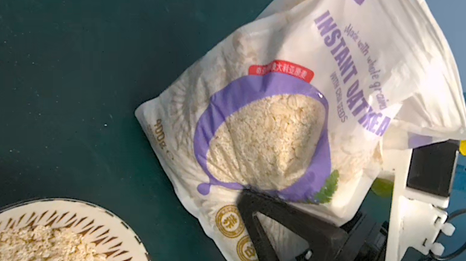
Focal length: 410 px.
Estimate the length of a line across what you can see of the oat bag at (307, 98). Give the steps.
Actual size ≈ 20.2 cm
Endpoints: (175, 188), (431, 15)
Size in pixels = √((431 - 175)² + (188 - 15)²) = 309 px
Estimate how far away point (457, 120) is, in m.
0.22
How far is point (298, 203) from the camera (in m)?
0.26
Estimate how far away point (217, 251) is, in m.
0.33
